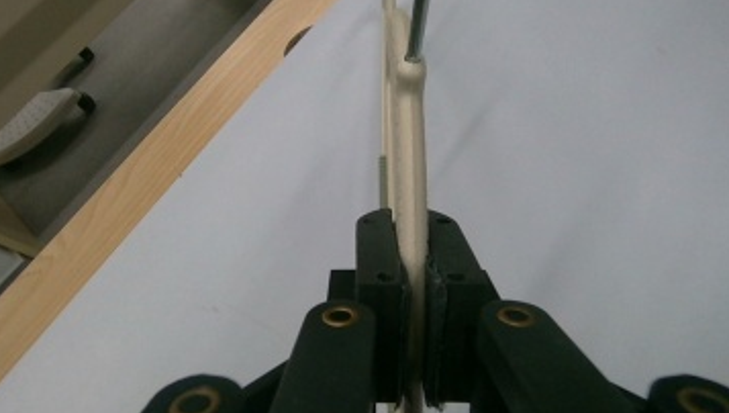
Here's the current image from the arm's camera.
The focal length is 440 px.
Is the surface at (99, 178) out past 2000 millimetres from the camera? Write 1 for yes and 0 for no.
0
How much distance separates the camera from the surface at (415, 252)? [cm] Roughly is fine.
9 centimetres
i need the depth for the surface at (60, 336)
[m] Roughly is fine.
0.26 metres
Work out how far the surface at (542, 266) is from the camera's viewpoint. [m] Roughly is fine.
0.19 metres
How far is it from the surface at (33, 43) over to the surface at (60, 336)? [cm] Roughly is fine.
111 centimetres
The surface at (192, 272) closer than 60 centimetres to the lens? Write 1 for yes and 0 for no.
1
